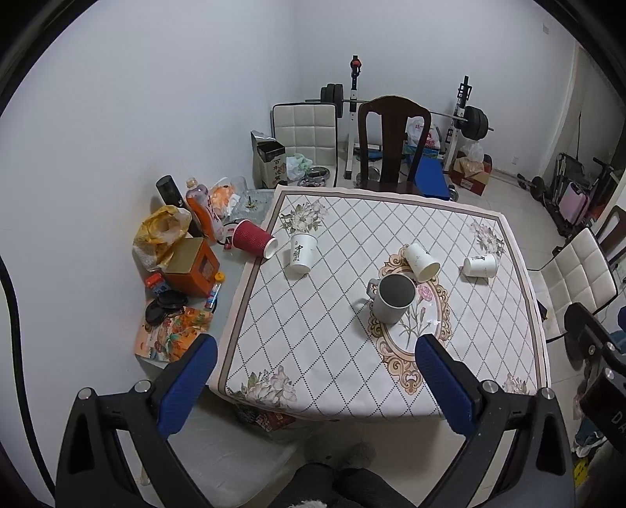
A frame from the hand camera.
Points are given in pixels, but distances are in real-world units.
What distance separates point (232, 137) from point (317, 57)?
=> The actual distance between point (232, 137) and point (317, 57) is close to 1473 mm.
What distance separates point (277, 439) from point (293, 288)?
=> The actual distance between point (277, 439) and point (293, 288) is close to 496 mm.
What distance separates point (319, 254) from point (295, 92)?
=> The actual distance between point (319, 254) and point (295, 92) is close to 1705 mm.
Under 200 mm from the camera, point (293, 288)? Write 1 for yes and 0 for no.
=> 0
